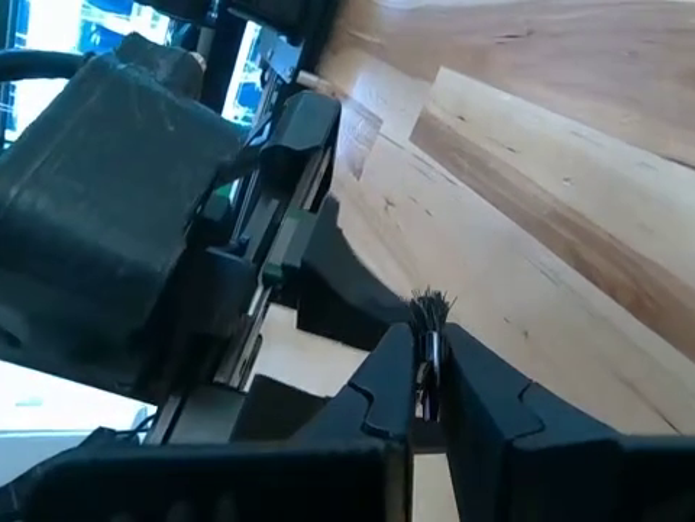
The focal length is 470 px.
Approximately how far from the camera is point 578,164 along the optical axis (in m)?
0.162

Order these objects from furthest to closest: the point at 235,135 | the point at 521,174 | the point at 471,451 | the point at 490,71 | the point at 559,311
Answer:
the point at 490,71 → the point at 521,174 → the point at 559,311 → the point at 235,135 → the point at 471,451

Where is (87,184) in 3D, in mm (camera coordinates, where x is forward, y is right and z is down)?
(97, -51, -15)

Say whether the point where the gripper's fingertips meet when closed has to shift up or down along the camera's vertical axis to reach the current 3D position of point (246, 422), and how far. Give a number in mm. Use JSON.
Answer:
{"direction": "down", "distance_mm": 22}

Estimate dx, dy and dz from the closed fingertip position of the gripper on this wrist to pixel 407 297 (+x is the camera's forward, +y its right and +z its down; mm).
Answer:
(134, 12, 0)

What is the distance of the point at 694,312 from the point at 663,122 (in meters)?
0.059

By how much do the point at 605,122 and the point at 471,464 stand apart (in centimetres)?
13.4

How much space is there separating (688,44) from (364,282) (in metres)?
0.124

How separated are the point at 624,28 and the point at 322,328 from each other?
0.493ft

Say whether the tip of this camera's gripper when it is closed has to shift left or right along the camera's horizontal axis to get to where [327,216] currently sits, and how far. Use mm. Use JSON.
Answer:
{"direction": "left", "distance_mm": 26}

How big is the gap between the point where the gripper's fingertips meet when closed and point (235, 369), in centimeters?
6.7

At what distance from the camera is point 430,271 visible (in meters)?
0.229

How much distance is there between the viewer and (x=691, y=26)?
134 millimetres

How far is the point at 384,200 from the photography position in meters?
0.283

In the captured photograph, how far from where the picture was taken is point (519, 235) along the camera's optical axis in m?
0.181

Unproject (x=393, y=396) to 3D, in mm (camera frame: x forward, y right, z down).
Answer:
(69, 7, 20)

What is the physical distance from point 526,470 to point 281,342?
346mm

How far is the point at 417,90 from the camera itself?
272 millimetres

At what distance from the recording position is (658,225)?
13.2cm

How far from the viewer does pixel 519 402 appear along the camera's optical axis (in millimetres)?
66

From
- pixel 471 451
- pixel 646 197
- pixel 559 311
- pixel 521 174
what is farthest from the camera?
pixel 521 174

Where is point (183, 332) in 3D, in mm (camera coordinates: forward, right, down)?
(135, -45, 20)

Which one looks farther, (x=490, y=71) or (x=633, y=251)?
(x=490, y=71)

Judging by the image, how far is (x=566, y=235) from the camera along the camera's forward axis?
0.161m

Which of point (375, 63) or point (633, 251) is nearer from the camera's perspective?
point (633, 251)

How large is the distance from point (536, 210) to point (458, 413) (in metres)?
0.118

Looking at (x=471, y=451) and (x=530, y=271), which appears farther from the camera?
(x=530, y=271)
